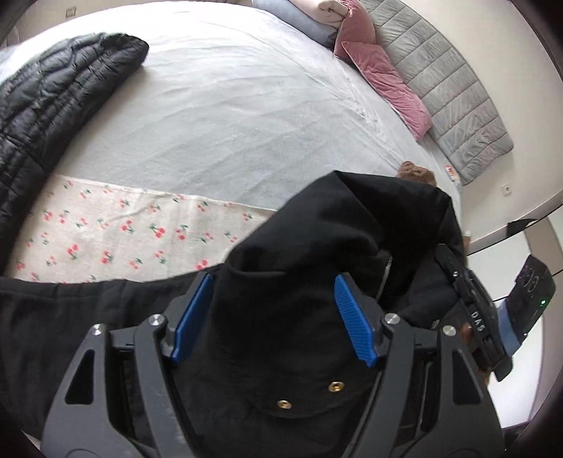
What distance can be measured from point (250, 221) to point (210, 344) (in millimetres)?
153

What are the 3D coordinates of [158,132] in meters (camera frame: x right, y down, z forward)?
(-0.158, -0.126, 0.247)

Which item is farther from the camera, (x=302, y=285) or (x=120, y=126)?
(x=120, y=126)

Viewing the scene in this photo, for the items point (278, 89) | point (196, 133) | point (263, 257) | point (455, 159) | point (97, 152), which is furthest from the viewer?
point (455, 159)

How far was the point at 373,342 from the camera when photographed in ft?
0.217

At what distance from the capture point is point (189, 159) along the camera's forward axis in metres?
0.256

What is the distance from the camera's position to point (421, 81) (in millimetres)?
931

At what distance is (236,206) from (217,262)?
7.4 centimetres

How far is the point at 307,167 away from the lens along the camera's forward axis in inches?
13.93

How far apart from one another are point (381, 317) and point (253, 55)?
0.639 meters

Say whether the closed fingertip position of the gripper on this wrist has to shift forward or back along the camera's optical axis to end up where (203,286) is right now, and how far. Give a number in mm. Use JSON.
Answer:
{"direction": "back", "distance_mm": 26}

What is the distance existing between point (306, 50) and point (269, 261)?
954mm

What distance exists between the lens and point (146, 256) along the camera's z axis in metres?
0.190

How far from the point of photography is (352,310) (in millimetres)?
89

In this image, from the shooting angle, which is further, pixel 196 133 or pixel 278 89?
pixel 278 89

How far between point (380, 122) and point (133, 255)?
84.8 cm

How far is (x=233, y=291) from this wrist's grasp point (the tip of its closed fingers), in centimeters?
2.9

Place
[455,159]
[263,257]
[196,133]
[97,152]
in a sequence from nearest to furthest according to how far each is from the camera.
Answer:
1. [263,257]
2. [97,152]
3. [196,133]
4. [455,159]

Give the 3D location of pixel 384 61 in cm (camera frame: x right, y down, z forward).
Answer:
(64.8, -96.3, 88.4)

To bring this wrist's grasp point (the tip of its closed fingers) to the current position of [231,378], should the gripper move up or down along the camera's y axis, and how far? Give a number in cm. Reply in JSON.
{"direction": "down", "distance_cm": 8.9}

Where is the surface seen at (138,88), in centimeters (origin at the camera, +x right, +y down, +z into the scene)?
(-22.5, -22.4, 25.4)

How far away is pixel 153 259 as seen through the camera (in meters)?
0.193

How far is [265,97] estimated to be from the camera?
1.274ft

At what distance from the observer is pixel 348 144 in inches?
18.23

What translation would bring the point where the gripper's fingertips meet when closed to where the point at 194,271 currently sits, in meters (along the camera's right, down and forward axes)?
(-0.080, 0.012, 0.073)

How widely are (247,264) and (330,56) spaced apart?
1155mm

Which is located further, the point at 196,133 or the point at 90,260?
the point at 196,133
